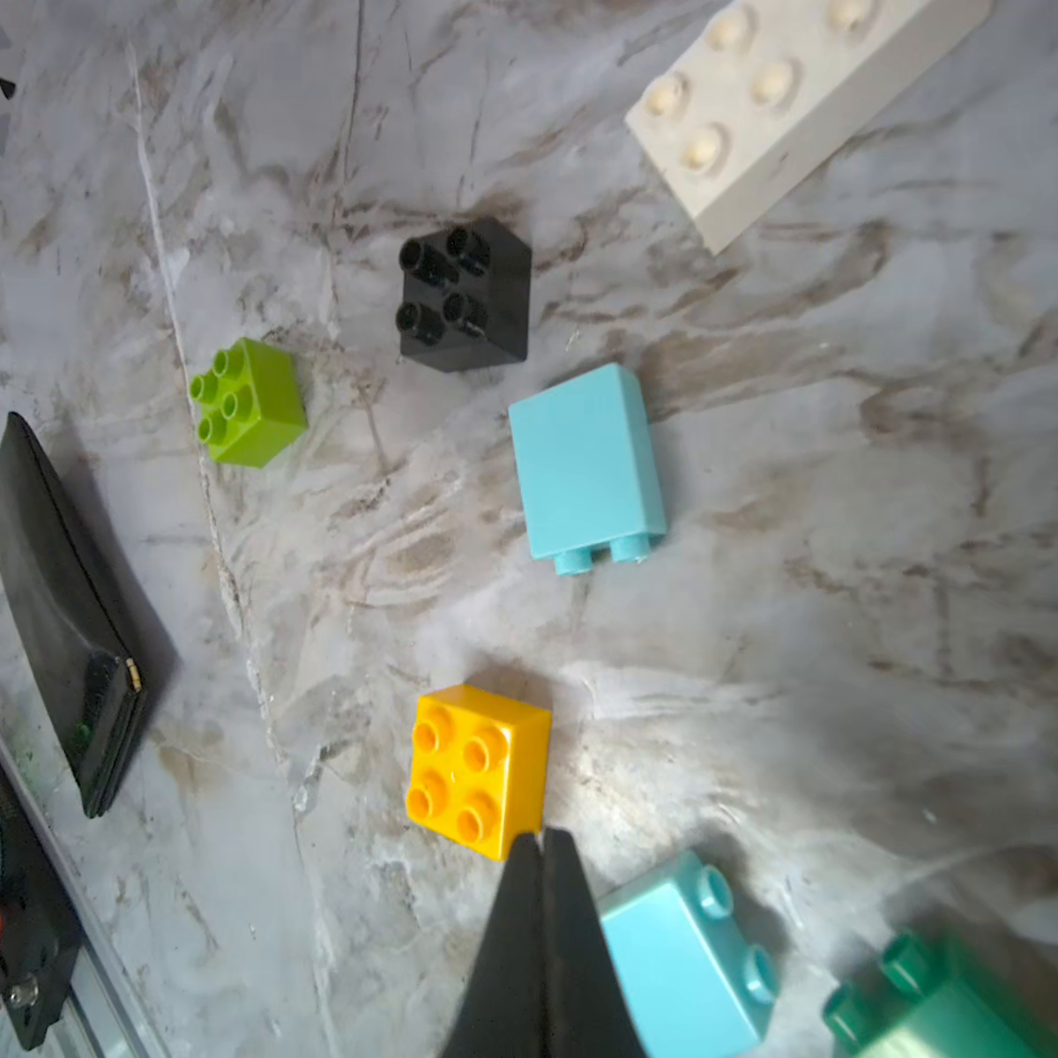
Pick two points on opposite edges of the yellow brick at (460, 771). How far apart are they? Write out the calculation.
True size: about 3.6 cm
Edge pixels: (411, 766), (545, 780)
Size in the image = sqrt((545 - 411)^2 + (780 - 766)^2) = 135 px
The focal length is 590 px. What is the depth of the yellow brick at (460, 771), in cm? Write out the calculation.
Depth = focal length * true size / size in the image = 590 * 3.6 / 135 = 15.7 cm
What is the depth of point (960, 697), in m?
0.115
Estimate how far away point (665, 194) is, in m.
0.152
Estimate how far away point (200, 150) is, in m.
0.266
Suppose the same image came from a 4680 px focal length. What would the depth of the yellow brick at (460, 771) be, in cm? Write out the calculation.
Depth = focal length * true size / size in the image = 4680 * 3.6 / 135 = 124.8 cm
